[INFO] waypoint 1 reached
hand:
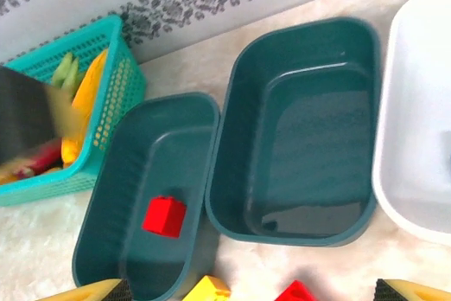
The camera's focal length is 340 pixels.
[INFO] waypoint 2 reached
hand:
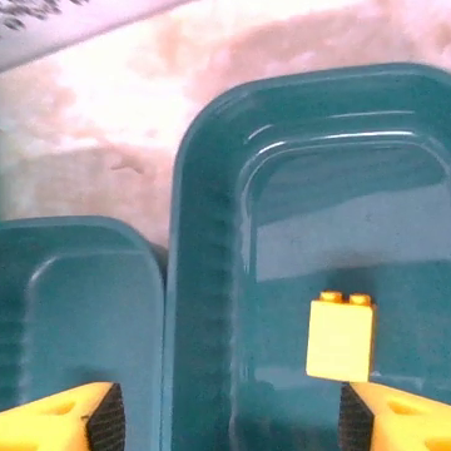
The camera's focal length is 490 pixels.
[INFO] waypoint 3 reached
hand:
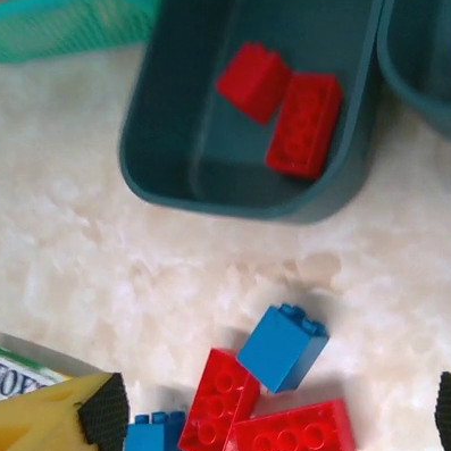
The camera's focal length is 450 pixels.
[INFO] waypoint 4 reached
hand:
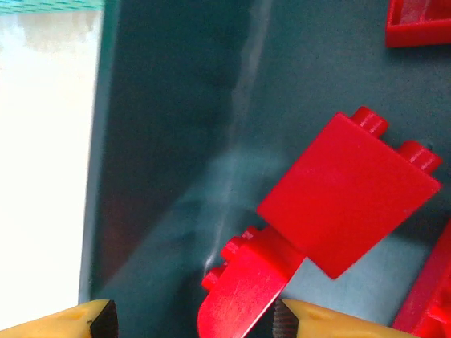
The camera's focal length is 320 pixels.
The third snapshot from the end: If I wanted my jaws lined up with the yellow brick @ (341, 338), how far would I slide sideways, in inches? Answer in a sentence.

The lateral offset of the yellow brick @ (341, 338) from the gripper fingertips is 2 inches right.

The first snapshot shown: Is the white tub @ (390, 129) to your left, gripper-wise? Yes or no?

No.

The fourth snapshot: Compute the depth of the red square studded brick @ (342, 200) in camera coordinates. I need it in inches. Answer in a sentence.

From where the picture was taken, the red square studded brick @ (342, 200) is about 3 inches away.

